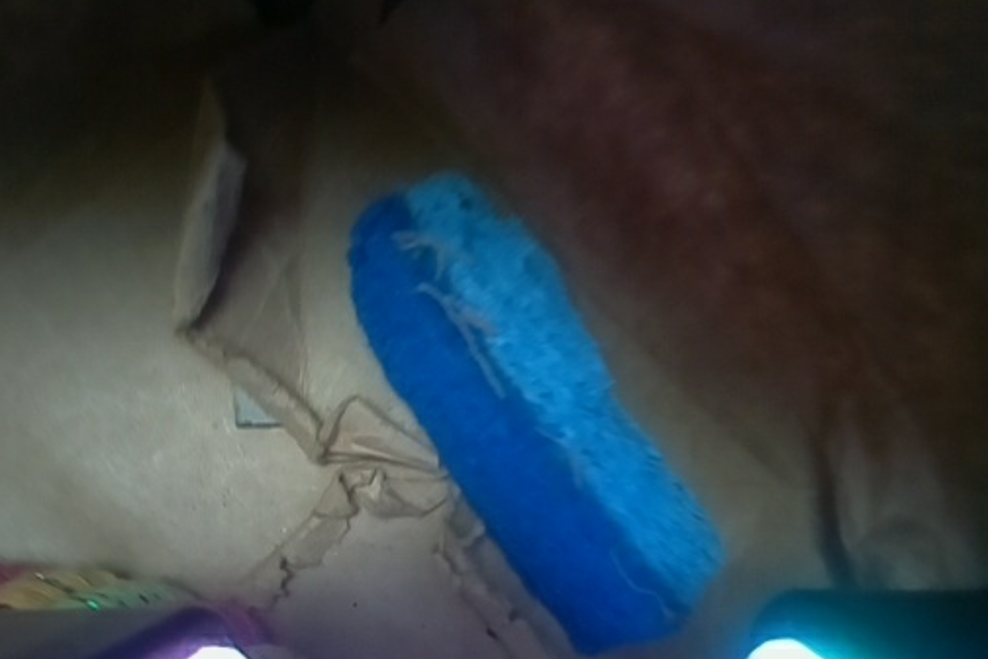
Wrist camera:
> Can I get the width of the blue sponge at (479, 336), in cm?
2.7 cm.
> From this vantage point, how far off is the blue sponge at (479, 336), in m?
0.086 m.
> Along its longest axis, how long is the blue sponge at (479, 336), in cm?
6.9 cm.
